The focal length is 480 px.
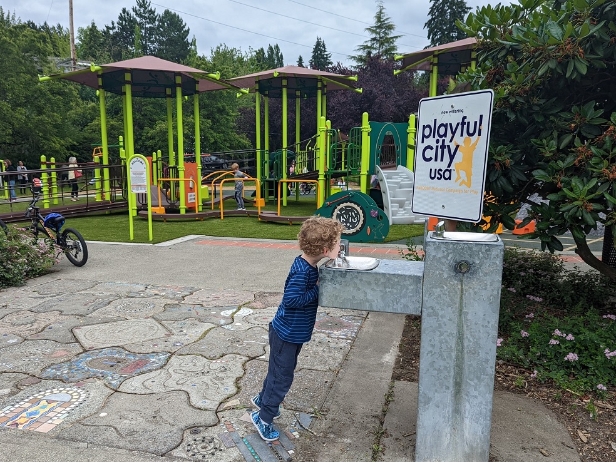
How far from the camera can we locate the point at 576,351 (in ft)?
11.6

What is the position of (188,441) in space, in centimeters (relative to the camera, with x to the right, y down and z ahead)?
(-65, 115, 262)

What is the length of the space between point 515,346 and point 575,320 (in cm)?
59

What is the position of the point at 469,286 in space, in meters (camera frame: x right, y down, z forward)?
(0.77, 0.26, 2.32)

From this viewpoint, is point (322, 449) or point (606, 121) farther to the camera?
point (606, 121)

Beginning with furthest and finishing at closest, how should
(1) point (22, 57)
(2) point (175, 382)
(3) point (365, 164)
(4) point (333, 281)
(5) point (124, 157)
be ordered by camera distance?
(1) point (22, 57) > (5) point (124, 157) > (3) point (365, 164) > (2) point (175, 382) > (4) point (333, 281)

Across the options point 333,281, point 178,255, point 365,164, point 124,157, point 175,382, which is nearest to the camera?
point 333,281

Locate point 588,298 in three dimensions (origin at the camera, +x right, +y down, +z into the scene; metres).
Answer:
(2.73, 0.65, 4.80)

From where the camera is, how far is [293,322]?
2.57 metres

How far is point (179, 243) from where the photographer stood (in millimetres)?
9133

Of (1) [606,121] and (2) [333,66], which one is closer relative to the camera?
(1) [606,121]

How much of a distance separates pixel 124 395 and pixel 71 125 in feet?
115

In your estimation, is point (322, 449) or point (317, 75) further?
point (317, 75)

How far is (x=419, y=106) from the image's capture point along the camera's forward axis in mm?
3261

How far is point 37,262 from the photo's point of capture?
6.40 m

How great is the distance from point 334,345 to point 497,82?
2.64 m

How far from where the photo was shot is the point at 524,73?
382cm

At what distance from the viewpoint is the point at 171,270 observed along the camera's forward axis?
22.4 ft

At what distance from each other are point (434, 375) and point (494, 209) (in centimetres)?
224

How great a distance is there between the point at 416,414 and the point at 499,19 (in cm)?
318

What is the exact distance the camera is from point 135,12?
71.0 meters

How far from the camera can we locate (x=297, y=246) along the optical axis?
8.69m

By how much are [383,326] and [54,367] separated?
2799 millimetres
